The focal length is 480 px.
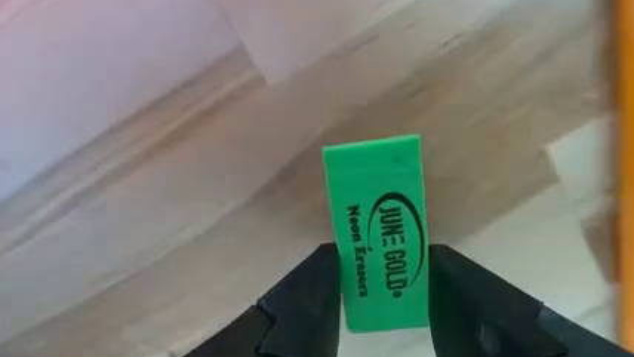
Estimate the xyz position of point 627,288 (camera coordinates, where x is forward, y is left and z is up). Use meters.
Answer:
(0.123, -0.084, -0.029)

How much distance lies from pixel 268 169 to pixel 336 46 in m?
0.033

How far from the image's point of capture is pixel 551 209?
4.63 inches

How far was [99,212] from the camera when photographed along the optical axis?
0.406 feet

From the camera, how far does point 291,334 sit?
0.065 metres

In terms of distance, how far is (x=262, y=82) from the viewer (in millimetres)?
111

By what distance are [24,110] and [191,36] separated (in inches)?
1.74

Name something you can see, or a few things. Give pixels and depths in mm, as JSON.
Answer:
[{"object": "green eraser", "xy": [381, 231], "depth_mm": 97}]

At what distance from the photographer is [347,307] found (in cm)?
10.0

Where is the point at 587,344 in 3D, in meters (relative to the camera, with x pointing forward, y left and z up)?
(0.060, -0.036, -0.022)

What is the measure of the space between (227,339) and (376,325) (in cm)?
4.5

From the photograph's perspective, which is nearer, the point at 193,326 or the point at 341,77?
the point at 341,77

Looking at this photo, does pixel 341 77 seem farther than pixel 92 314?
No

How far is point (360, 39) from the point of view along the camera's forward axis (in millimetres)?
107

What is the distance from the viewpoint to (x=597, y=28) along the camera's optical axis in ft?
0.338

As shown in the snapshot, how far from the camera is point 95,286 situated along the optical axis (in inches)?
5.15

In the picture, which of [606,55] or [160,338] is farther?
[160,338]

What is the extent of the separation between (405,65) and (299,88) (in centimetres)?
2.4
